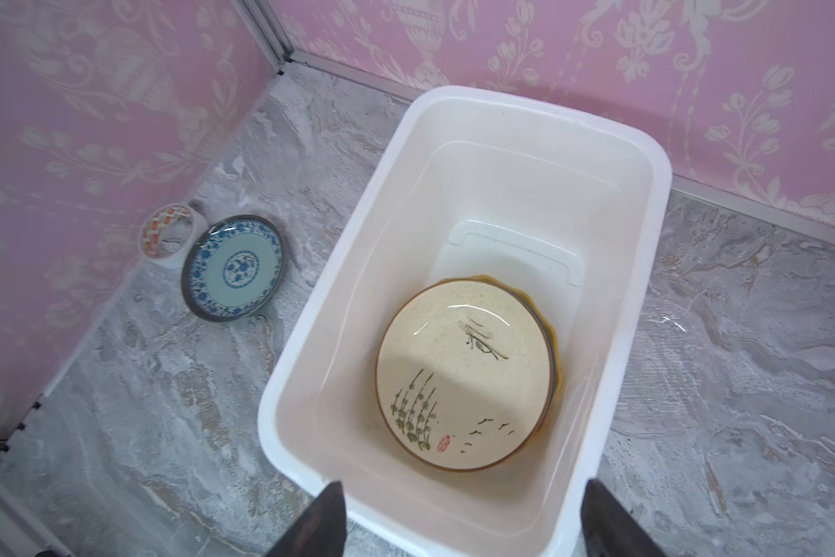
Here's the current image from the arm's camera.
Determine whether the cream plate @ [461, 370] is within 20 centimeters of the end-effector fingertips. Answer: No
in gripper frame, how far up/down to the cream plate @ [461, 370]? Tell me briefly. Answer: Go 14 centimeters down.
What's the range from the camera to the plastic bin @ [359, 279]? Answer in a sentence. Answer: Measured from the camera, the plastic bin is 31 centimeters away.
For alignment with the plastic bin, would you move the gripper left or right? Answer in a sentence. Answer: With respect to the fingers, the plastic bin is located on the left.
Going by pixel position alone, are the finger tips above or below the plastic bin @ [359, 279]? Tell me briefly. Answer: In the photo, the finger tips are below the plastic bin @ [359, 279].
